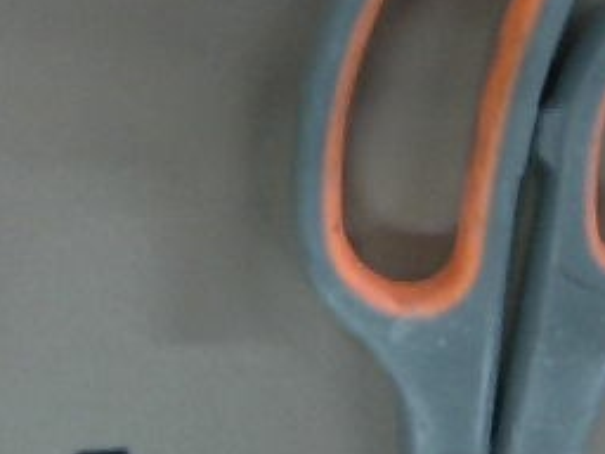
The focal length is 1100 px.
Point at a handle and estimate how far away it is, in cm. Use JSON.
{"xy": [433, 327], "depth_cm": 16.2}
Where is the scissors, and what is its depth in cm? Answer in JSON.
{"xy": [497, 443], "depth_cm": 16.8}
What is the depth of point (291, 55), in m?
0.165
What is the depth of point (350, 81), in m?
0.164
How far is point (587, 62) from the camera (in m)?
0.162
